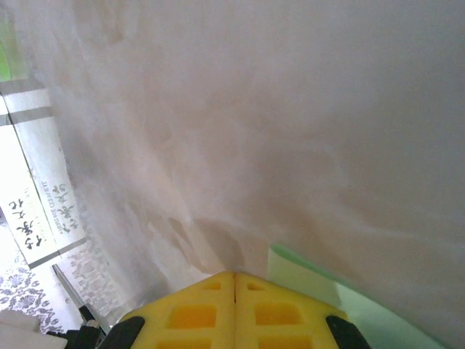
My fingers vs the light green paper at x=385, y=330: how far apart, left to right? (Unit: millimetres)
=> right 32
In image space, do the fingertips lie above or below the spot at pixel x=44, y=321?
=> above
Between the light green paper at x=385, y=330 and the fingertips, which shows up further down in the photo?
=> the light green paper at x=385, y=330
